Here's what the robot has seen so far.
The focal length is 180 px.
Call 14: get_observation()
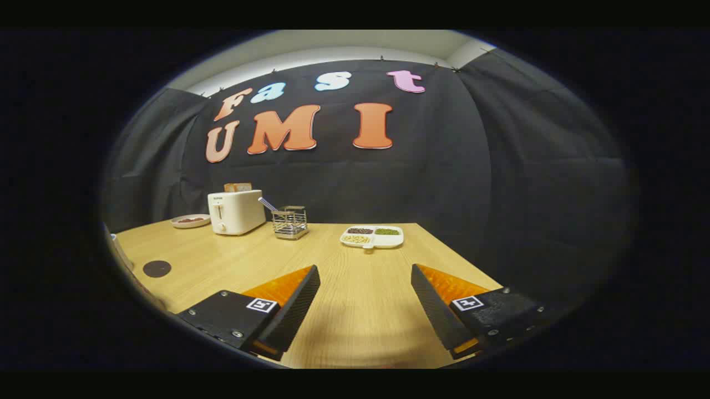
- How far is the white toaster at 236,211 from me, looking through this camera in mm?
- 443 millimetres
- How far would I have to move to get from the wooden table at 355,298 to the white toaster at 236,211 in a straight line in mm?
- 453 millimetres
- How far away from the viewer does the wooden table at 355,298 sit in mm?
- 201 millimetres
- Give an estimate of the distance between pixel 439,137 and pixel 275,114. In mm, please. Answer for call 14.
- 805 millimetres
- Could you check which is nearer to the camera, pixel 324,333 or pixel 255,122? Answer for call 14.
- pixel 324,333
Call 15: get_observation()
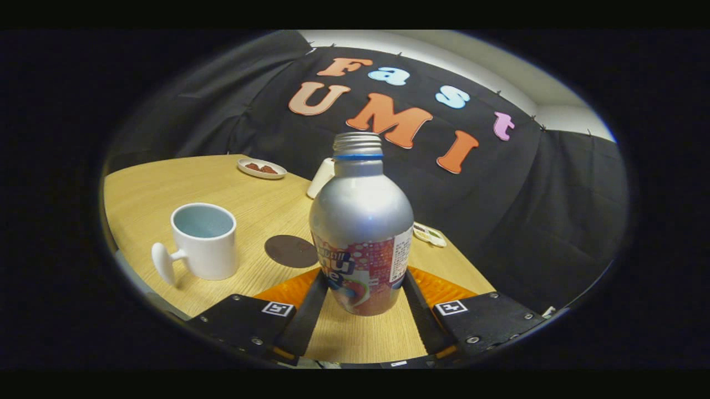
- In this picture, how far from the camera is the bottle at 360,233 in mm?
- 92 millimetres
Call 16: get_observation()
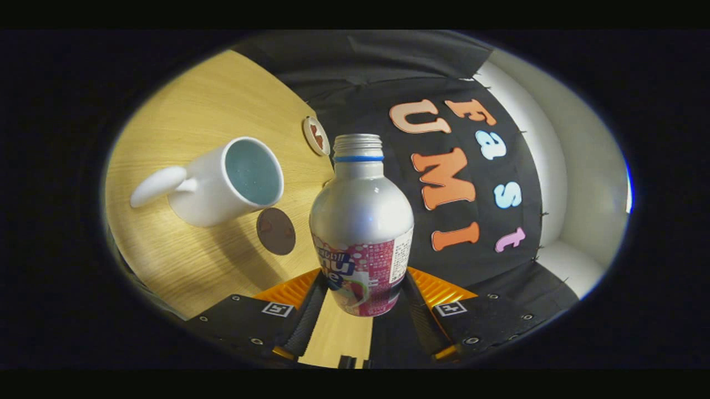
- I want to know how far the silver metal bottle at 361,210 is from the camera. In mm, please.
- 92 millimetres
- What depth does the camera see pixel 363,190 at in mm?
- 97 millimetres
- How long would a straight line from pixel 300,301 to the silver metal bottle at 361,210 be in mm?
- 73 millimetres
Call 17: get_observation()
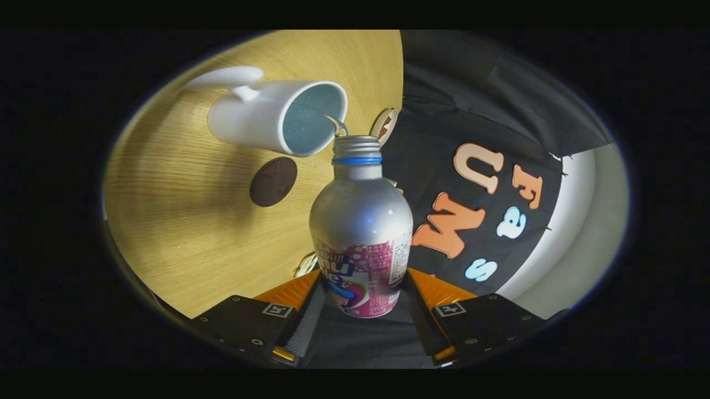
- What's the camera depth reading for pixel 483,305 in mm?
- 62 millimetres
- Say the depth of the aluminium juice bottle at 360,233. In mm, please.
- 92 millimetres
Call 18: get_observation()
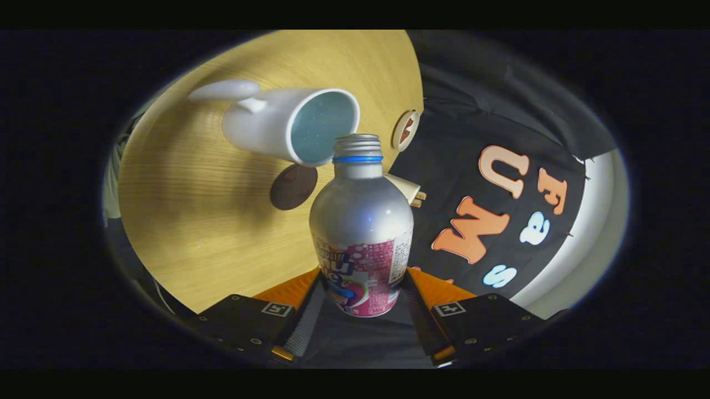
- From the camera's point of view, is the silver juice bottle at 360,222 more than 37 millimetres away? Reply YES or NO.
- YES
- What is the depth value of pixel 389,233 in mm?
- 96 millimetres
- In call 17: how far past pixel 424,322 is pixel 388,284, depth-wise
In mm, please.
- 42 millimetres
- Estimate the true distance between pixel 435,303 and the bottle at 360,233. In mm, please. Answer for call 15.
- 66 millimetres
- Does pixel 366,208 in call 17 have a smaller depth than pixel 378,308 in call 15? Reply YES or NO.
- YES
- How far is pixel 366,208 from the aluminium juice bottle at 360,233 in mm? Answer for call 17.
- 15 millimetres
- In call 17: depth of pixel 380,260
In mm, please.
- 100 millimetres
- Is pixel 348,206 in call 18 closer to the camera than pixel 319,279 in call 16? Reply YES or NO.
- YES
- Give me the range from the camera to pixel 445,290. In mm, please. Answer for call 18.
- 94 millimetres
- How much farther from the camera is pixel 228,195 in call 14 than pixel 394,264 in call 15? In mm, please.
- 312 millimetres
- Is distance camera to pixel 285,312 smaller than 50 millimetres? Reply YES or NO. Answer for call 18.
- NO
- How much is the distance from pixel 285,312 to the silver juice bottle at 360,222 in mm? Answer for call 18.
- 68 millimetres
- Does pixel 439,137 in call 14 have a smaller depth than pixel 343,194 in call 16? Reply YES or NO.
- NO
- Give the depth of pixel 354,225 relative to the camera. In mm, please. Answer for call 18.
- 92 millimetres
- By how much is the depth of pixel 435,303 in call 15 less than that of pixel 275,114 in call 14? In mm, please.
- 641 millimetres
